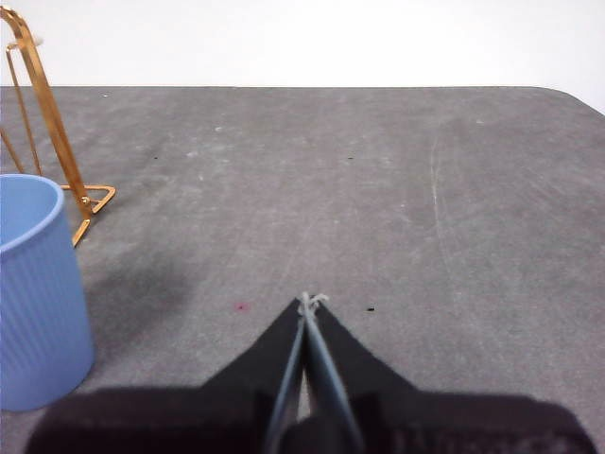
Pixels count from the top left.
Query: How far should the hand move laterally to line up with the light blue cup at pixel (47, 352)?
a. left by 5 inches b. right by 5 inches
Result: a. left by 5 inches
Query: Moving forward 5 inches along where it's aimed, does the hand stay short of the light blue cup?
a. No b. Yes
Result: a. No
